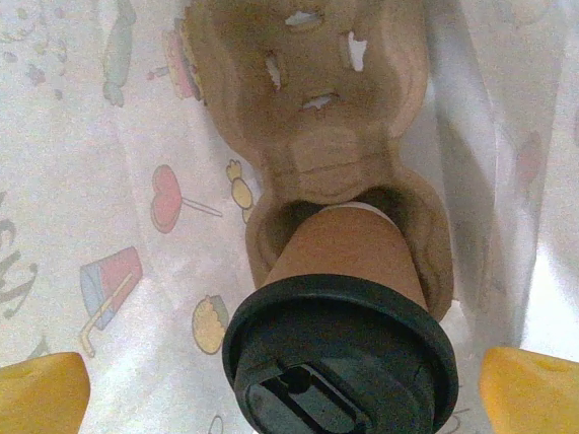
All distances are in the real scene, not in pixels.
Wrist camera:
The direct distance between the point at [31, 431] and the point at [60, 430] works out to 1.1 centimeters.
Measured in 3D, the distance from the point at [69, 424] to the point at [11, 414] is 2.3 centimeters.
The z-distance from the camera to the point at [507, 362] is 8.5 centimeters.
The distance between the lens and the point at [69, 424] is 8.7 centimeters.
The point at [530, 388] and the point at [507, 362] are 0.8 centimeters apart.
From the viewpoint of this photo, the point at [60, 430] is 8.3 centimeters away.
